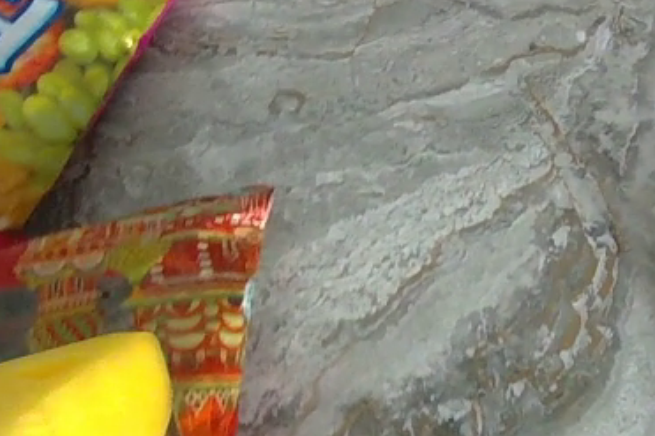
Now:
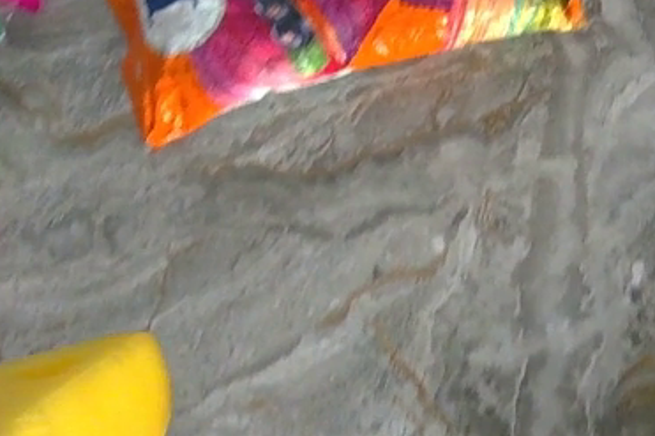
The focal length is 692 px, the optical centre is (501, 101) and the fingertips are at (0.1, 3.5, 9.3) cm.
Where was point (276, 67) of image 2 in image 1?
out of view
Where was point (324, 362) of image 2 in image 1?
[485, 98]
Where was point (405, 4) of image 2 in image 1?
out of view
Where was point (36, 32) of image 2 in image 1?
out of view
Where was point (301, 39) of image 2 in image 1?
out of view
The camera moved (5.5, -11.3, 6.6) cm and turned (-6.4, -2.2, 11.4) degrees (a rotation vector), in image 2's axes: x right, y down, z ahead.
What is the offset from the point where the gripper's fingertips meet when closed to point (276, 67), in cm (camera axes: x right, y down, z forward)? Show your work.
Match in image 1: out of view, so can't triangulate
Depth ≈ 21.1 cm
Right of the camera = (x - centre x) × depth / focal length = (276 - 501) × 21.1 / 692 = -6.9 cm
Down from the camera = (y - centre y) × depth / focal length = (67 - 101) × 21.1 / 692 = -1.0 cm
Offset = (right, down, depth) - fingertips = (-6.9, -1.0, 21.1) - (0.1, 3.5, 9.3) = (-7.0, -4.5, 11.8) cm
Is that point where the fingertips would close? no
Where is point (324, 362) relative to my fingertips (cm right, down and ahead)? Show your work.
Match in image 1: (485, 98)
Lens distortion: small
Corrected for the turn = (485, 98) rotated by (6.4, 2.2, -11.4) degrees = (503, 21)
Disparity in y = 21 - 362 = -341 px
Pixels from centre = 21 - 101 = -80 px
Depth = (focal length × move down - pixels from centre × move ahead) / disparity = (692 × (-11.3) - (-80) × 6.6) / (-341) = (-7819.6 - (-528)) / (-341) = -7291.6 / (-341) = 21.4 cm
Right of the camera = (x - centre x) × depth / focal length = (324 - 501) × 21.4 / 692 = -5.5 cm
Down from the camera = (y - centre y) × depth / focal length = (362 - 101) × 21.4 / 692 = 8.1 cm
Offset = (right, down, depth) - fingertips = (-5.5, 8.1, 21.4) - (0.1, 3.5, 9.3) = (-5.6, 4.6, 12.1) cm
Is that point where the fingertips would close? no
